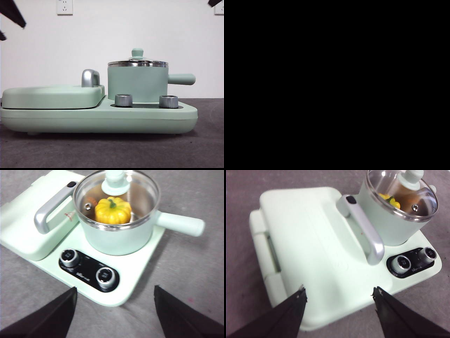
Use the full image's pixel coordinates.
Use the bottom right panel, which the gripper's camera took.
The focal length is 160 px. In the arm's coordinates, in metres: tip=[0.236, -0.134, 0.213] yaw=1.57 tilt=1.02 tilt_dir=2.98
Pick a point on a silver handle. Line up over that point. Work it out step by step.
Silver handle: at (366, 229)
Going straight down, the gripper lands at: (321, 325)
Gap right in the image ~ 0.057 m
Gap up in the image ~ 0.139 m
Image right, in the arm's axes = (cos(yaw), sin(yaw)) = (cos(1.57), sin(1.57)) = (0.001, 1.000)
Image up, in the arm's axes = (-sin(yaw), cos(yaw)) = (-1.000, 0.001)
Move = gap right * image right + gap up * image up = 0.057 * (0.001, 1.000) + 0.139 * (-1.000, 0.001) = (-0.139, 0.057) m
Target = tip + move = (0.236, -0.134) + (-0.139, 0.057) = (0.097, -0.077) m
Distance to move = sqrt((-0.139)**2 + 0.057**2) = 0.150 m
Lined up already (within 0.02 m)? 0.150 >= 0.02, so no
